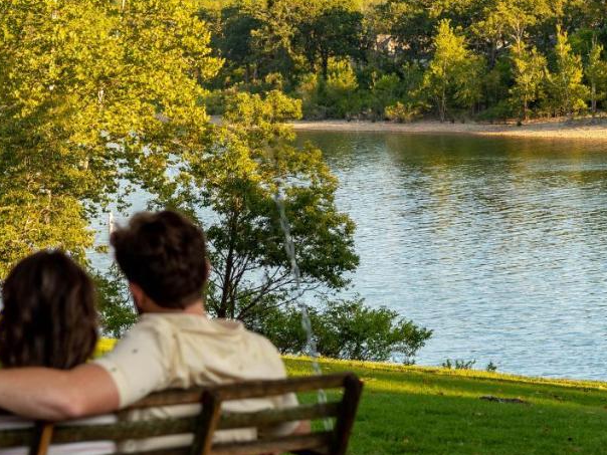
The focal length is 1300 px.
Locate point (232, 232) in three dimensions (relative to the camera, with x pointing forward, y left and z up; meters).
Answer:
(27.35, 1.48, -0.10)

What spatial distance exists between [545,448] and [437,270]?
28948 millimetres

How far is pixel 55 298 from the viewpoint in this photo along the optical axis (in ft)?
9.86

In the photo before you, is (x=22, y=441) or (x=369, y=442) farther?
(x=369, y=442)

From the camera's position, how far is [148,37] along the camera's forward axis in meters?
31.7

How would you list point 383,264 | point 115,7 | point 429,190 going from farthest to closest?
1. point 429,190
2. point 383,264
3. point 115,7

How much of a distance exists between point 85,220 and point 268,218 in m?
3.76

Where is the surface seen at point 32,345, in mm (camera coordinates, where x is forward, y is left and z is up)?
(3011, 614, -266)

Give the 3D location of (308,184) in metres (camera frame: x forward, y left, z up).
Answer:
(29.83, -0.11, 1.00)

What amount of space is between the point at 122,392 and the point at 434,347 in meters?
24.2

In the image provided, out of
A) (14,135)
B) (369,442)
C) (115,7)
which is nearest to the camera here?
(369,442)

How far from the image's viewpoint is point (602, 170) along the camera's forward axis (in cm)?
6586

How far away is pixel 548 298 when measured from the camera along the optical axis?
32.4 meters

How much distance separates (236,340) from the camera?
3342 mm

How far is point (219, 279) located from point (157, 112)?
5.11 metres

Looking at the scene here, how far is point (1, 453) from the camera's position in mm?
3026

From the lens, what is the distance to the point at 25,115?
87.1 ft

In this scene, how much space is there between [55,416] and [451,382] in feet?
36.9

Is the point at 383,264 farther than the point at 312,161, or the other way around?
the point at 383,264

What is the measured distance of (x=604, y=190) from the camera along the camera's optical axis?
56587 mm

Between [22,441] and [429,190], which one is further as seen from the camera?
[429,190]

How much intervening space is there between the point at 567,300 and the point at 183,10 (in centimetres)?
1201

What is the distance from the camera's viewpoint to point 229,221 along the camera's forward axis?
27.5m
